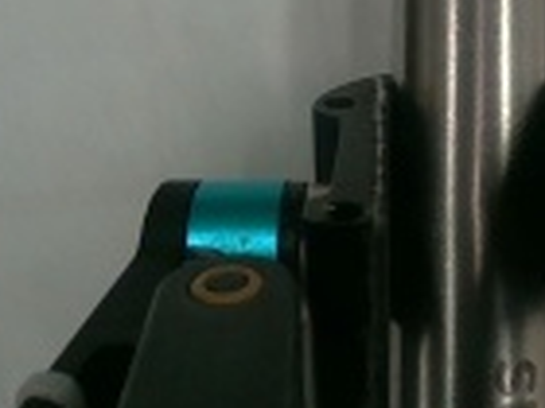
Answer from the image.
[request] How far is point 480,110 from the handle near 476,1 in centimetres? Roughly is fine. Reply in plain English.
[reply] Close to 1 centimeter.
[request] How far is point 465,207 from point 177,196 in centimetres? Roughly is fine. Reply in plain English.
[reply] Close to 3 centimeters.
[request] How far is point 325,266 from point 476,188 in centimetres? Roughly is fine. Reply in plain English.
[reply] Close to 2 centimeters.
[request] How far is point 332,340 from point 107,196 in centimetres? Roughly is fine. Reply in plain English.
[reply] Close to 5 centimeters.
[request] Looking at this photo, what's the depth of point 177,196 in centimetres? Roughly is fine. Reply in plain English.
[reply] I'd estimate 8 centimeters.
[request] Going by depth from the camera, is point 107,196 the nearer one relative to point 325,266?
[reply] Nope
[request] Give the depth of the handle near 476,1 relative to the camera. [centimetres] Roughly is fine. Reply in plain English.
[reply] Roughly 9 centimeters.
